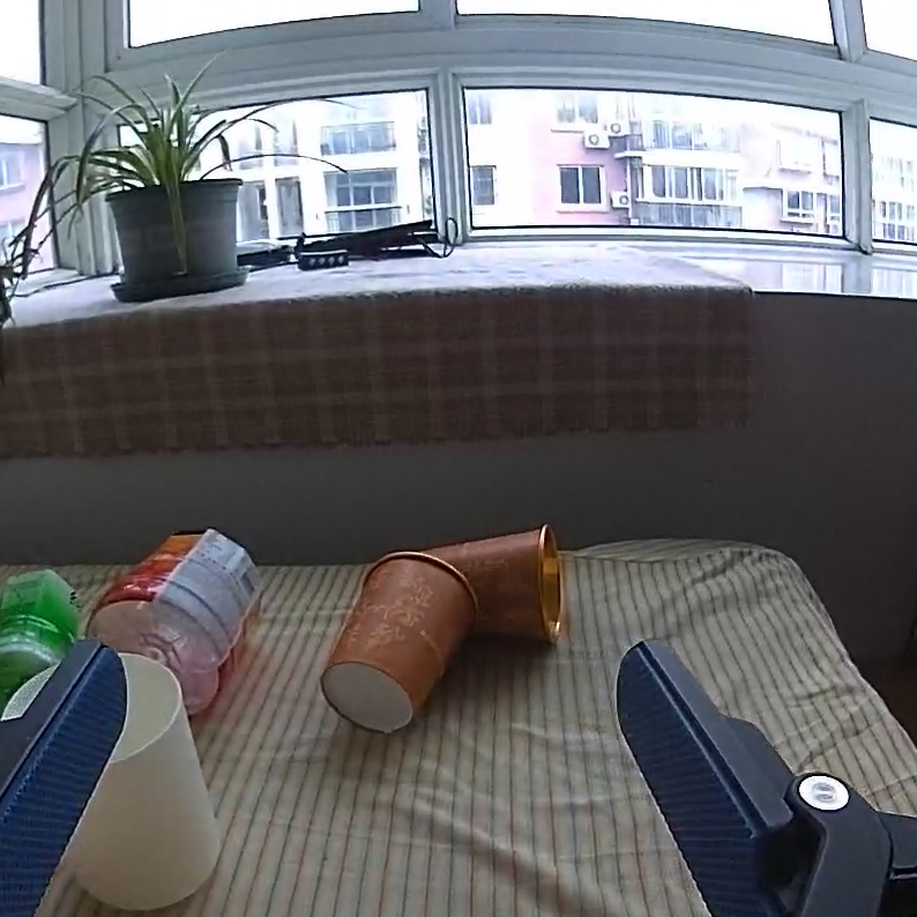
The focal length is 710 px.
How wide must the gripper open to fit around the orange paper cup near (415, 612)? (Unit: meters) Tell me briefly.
Looks like 0.057 m.
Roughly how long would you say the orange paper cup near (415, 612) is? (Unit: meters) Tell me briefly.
Somewhere around 0.101 m.
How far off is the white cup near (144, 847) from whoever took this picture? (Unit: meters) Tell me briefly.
The depth is 0.232 m.
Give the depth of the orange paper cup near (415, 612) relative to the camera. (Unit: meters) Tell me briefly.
The camera is 0.363 m from the orange paper cup near (415, 612).
